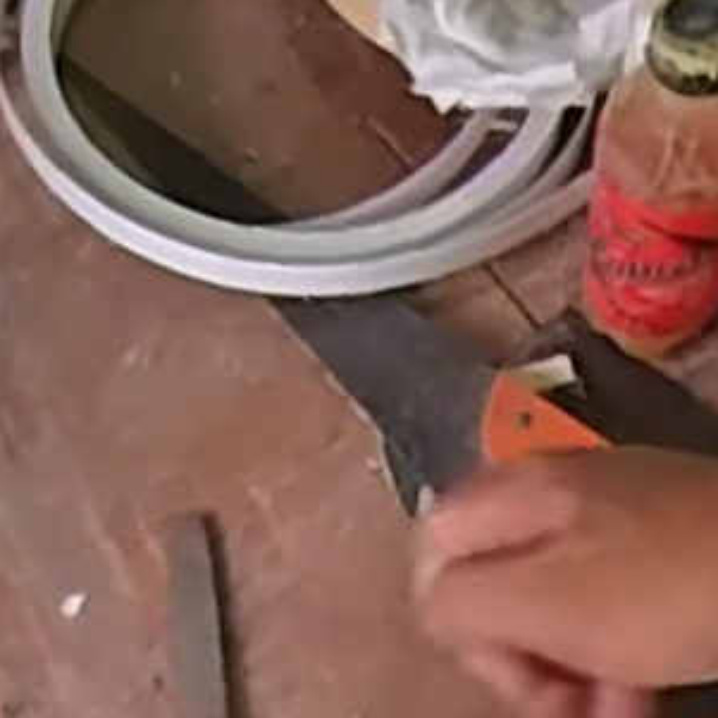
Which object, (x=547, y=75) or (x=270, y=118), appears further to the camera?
(x=270, y=118)

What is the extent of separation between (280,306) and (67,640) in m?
0.157

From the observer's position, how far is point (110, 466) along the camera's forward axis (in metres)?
0.642

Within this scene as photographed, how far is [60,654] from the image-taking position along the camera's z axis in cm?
61.0

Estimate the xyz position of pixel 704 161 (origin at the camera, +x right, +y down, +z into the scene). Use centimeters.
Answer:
(11.1, -6.3, 53.5)

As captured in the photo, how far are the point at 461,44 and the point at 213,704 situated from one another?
0.265m

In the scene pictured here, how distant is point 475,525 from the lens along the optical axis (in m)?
0.437

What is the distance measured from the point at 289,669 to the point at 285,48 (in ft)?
0.919

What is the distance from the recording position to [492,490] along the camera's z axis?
1.428 ft

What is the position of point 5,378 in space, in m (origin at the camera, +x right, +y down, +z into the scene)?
(-0.142, 0.008, 0.672)

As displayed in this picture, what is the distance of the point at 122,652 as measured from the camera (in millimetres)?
609

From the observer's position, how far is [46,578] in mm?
622

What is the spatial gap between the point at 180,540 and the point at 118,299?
11.5 cm

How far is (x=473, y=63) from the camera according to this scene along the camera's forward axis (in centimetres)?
62.7

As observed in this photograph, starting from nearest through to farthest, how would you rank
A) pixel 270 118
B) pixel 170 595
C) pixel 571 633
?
pixel 571 633 < pixel 170 595 < pixel 270 118

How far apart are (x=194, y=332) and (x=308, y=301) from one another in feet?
0.163

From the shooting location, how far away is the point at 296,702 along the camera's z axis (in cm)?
60.2

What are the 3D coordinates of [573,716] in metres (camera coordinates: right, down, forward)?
(0.061, 0.102, 0.462)

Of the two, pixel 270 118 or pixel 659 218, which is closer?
pixel 659 218

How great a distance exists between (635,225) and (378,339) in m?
0.139

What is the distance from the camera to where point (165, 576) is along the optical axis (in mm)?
619

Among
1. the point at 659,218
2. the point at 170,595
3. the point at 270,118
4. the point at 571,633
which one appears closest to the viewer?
the point at 571,633

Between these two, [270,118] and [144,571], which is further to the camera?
[270,118]
